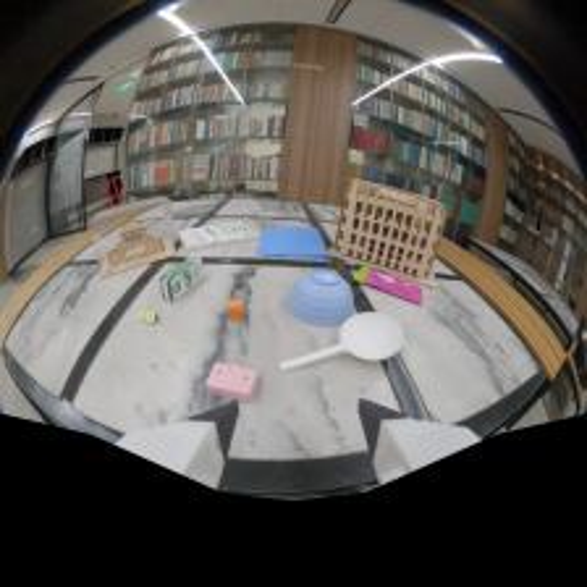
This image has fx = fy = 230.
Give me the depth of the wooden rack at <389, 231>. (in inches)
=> 26.3
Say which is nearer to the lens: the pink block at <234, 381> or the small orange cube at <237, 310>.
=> pink block
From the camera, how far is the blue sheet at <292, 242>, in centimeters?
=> 81.4
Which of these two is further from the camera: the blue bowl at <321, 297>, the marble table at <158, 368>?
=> blue bowl
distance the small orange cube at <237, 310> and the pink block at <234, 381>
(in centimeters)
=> 16.5
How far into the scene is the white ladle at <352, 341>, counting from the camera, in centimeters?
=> 39.2
